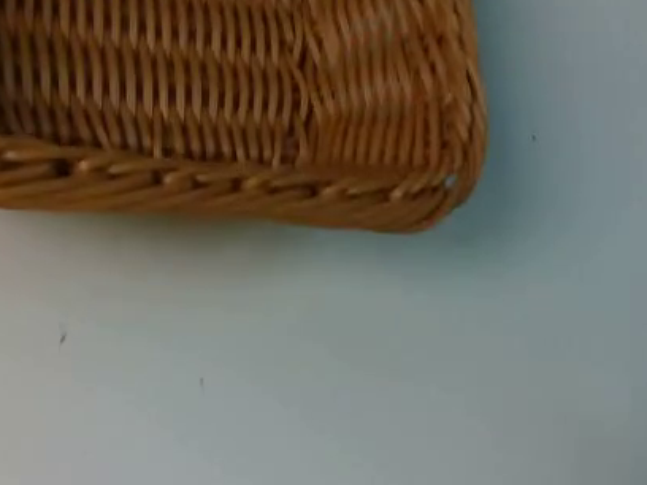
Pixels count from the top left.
Q: Camera-to-surface at (582, 213) range?
[a] 6 centimeters
[b] 12 centimeters
[c] 42 centimeters
[d] 22 centimeters
A: c
Q: Depth estimate for the surface at (593, 37), please.
[a] 25 centimeters
[b] 81 centimeters
[c] 14 centimeters
[d] 45 centimeters
A: d
Q: I'd like to know the distance between the surface at (468, 42) and the surface at (582, 213).
[a] 26 centimeters
[b] 12 centimeters
A: b
Q: delta depth the surface at (490, 146) vs the surface at (468, 42)?
[a] 8 centimeters
[b] 14 centimeters
A: a
Q: Estimate how far from the lens the surface at (317, 420) is.
[a] 33 centimeters
[b] 59 centimeters
A: a
Q: Please report the distance between the lens and the surface at (335, 27).
[a] 36 centimeters
[b] 69 centimeters
[c] 19 centimeters
A: a
